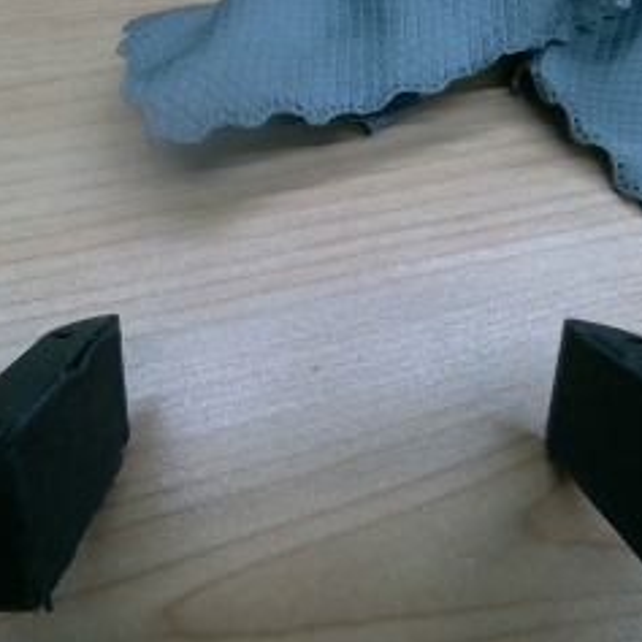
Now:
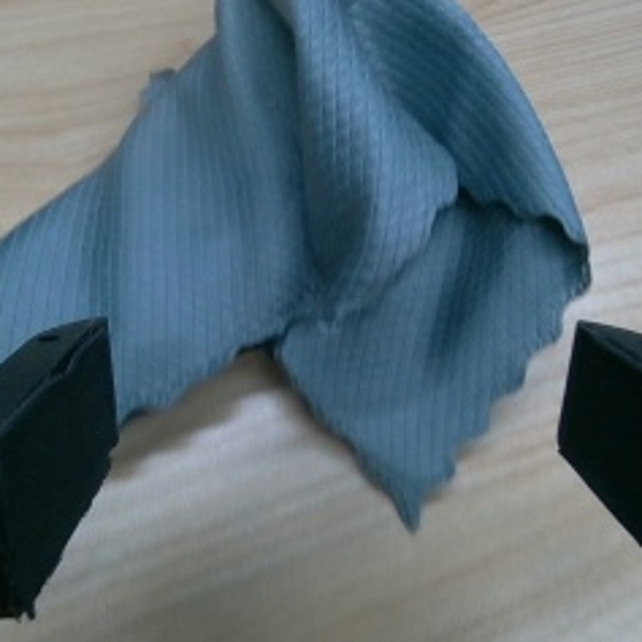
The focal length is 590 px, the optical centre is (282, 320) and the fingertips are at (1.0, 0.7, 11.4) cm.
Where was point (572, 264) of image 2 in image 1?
out of view
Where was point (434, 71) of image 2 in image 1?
out of view
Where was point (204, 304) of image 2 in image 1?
[465, 18]
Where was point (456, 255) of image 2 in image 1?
out of view
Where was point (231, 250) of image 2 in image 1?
out of view
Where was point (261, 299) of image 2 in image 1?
[521, 17]
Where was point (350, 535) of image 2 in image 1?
[604, 237]
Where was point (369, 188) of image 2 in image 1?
out of view
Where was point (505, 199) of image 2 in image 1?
out of view
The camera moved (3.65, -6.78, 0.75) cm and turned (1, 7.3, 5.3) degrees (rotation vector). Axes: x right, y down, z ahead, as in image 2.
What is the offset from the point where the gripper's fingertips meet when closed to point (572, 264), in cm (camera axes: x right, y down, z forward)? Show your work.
Same point in image 1: out of view, so can't triangulate
Depth ≈ 13.8 cm
Right of the camera = (x − centre x) × depth ÷ focal length = (572 − 282) × 13.8 ÷ 590 = 6.8 cm
Down from the camera = (y − centre y) × depth ÷ focal length = (264 − 320) × 13.8 ÷ 590 = -1.3 cm
From the fingertips = (right, down, depth) − fingertips = (6.8, -1.3, 13.8) − (1.0, 0.7, 11.4) = (5.8, -2.0, 2.4) cm
If I closed now, would that point be between the fingertips? no
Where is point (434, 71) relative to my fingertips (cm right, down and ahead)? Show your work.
Same point in image 1: out of view, so can't triangulate
Depth ≈ 14.3 cm
Right of the camera = (x − centre x) × depth ÷ focal length = (434 − 282) × 14.3 ÷ 590 = 3.7 cm
Down from the camera = (y − centre y) × depth ÷ focal length = (71 − 320) × 14.3 ÷ 590 = -6.0 cm
From the fingertips = (right, down, depth) − fingertips = (3.7, -6.0, 14.3) − (1.0, 0.7, 11.4) = (2.7, -6.7, 2.9) cm
If I closed now, would that point be between the fingertips? no
